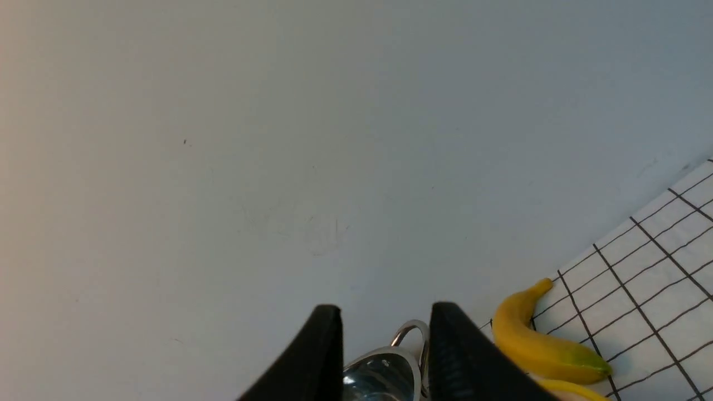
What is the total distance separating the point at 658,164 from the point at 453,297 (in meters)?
0.265

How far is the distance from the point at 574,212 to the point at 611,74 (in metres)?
0.149

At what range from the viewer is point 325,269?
2.020ft

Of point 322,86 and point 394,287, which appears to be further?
point 394,287

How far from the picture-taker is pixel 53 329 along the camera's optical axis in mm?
680

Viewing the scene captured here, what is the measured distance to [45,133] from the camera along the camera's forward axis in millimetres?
598

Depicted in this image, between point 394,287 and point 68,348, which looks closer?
point 394,287

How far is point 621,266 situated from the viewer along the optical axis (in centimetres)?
49.2

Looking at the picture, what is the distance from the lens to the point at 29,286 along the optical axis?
0.664 meters

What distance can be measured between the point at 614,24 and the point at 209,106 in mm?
432

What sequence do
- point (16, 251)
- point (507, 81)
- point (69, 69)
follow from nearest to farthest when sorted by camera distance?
point (507, 81) < point (69, 69) < point (16, 251)

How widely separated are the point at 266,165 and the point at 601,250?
38.0cm

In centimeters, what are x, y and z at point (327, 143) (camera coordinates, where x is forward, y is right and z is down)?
(57.0, -4.5, -7.4)

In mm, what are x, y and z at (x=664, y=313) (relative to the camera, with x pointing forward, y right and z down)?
(405, 237, 83)

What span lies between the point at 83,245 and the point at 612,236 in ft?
2.056

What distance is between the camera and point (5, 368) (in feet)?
2.325

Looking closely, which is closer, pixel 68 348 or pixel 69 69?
pixel 69 69

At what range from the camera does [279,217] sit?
602 mm

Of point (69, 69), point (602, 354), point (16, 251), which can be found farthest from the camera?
point (16, 251)

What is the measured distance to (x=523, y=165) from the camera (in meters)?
0.553

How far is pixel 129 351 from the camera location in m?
0.678

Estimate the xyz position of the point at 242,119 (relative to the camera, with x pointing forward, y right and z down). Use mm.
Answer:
(572, -141, -102)

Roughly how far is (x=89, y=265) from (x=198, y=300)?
144 millimetres
